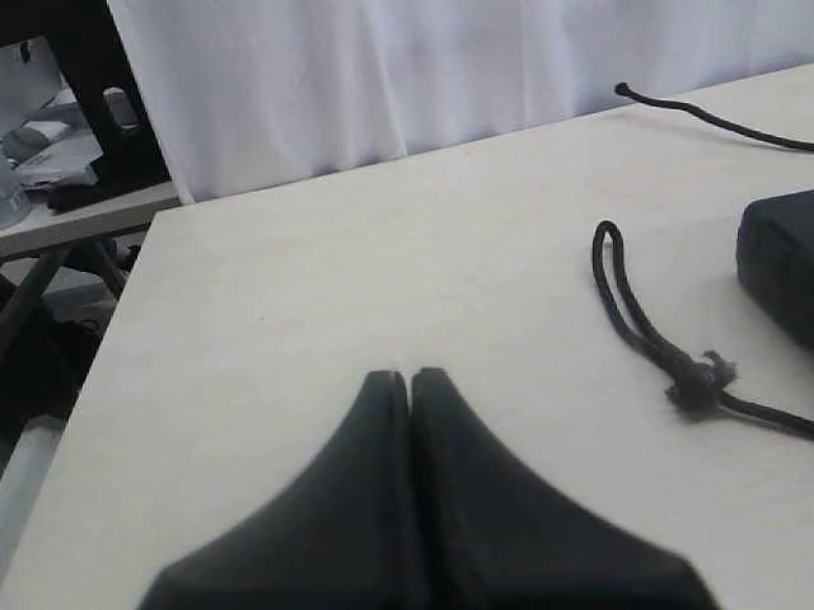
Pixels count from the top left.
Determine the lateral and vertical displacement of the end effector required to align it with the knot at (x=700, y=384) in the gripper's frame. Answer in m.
Right: 0.16 metres; down: 0.10 metres
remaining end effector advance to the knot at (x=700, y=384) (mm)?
About 194 millimetres
